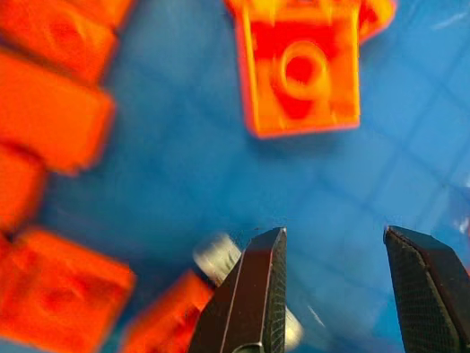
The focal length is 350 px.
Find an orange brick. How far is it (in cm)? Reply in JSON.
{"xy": [55, 117], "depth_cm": 8.6}
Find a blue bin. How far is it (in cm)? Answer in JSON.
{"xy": [467, 87], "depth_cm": 13.7}
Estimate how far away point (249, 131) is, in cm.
11.2
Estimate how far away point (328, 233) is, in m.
0.136
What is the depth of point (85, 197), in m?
0.103
